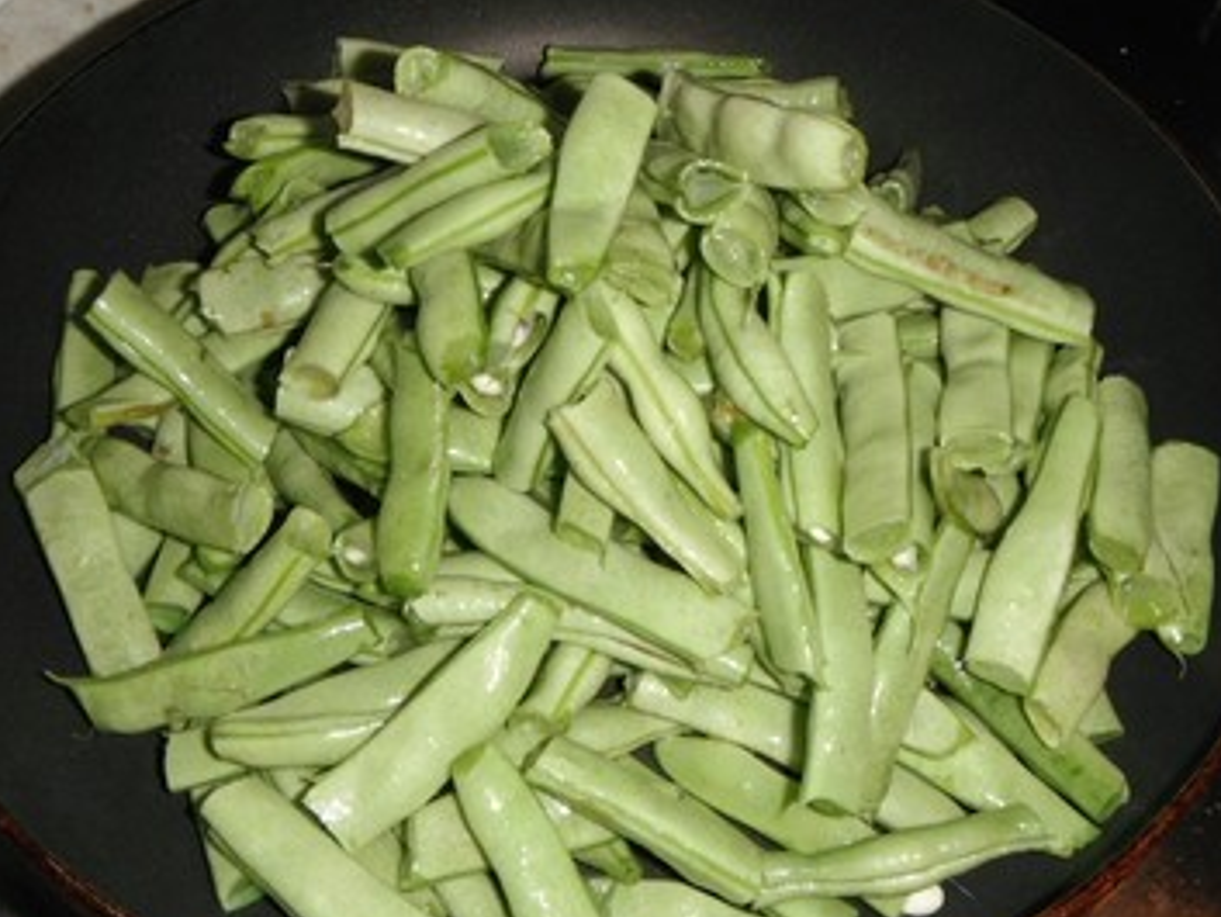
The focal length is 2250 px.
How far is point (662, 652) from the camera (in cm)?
41.7
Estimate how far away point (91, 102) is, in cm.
47.3
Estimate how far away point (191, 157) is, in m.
0.489
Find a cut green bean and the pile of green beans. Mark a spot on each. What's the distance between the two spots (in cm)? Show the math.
Cut green bean: at (216, 676), depth ≈ 41.1 cm
Pile of green beans: at (607, 527), depth ≈ 41.7 cm
Difference across the image ≈ 7.6 cm
Depth difference = 41.7 − 41.1 = 0.6 cm
Total distance = √(difference across the image² + depth difference²) = √(7.6² + 0.6²) = 7.6 cm
